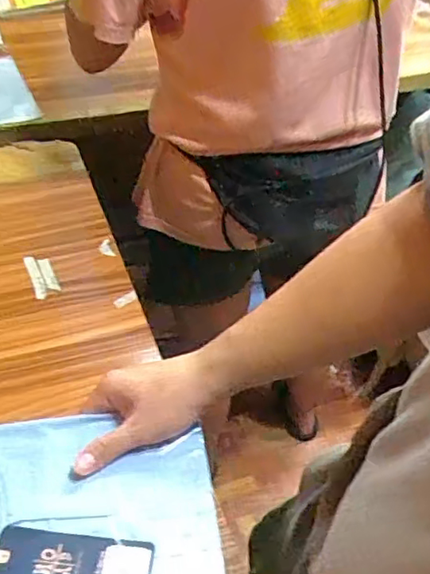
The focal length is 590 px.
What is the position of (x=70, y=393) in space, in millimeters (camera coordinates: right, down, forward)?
(-140, 103, 560)

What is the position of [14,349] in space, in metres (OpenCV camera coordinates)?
(-0.207, 0.064, 0.595)

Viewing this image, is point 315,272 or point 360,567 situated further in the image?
point 315,272

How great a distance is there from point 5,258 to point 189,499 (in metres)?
0.388

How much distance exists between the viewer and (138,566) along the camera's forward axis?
41.2 cm

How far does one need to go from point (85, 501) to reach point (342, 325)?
241 millimetres

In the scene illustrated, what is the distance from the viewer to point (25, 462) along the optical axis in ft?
1.556

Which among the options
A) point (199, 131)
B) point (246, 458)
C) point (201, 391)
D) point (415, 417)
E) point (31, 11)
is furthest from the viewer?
point (246, 458)

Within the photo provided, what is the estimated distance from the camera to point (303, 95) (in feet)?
2.413

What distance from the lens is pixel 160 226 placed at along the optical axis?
0.890 m

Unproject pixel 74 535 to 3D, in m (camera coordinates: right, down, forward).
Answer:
(-0.106, 0.187, 0.430)

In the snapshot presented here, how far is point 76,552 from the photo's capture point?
42.0 cm

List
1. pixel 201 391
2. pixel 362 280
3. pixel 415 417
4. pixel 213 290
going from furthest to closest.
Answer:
pixel 213 290 > pixel 201 391 > pixel 362 280 > pixel 415 417

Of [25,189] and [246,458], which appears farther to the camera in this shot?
[246,458]

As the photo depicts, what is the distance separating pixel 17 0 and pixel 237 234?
76.1cm

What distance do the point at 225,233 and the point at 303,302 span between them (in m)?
0.397

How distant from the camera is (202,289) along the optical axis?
97.2 cm

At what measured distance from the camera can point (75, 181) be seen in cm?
82.0

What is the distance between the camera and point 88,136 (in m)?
0.926

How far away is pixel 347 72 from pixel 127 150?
1.148ft

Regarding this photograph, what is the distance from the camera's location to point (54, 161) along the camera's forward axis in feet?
2.776

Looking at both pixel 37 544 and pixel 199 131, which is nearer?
pixel 37 544

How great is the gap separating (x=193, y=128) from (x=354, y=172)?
216mm
